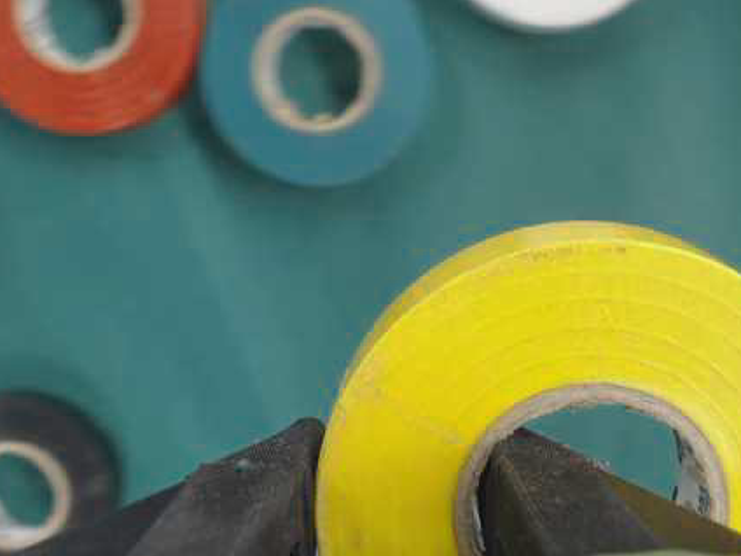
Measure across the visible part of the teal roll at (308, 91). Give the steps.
Actual span ≈ 7.0 cm
Edge pixels: (201, 91), (427, 91)
Span in pixels = 427 - 201 = 226 px
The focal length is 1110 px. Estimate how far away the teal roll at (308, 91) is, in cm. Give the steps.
Depth = focal length × actual span / span in pixels = 1110 × 7.0 / 226 = 34.4 cm
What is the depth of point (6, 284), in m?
0.376
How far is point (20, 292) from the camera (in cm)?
37.7
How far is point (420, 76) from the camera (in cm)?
34.6
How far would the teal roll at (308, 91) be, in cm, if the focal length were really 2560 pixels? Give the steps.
Depth = focal length × actual span / span in pixels = 2560 × 7.0 / 226 = 79.3 cm
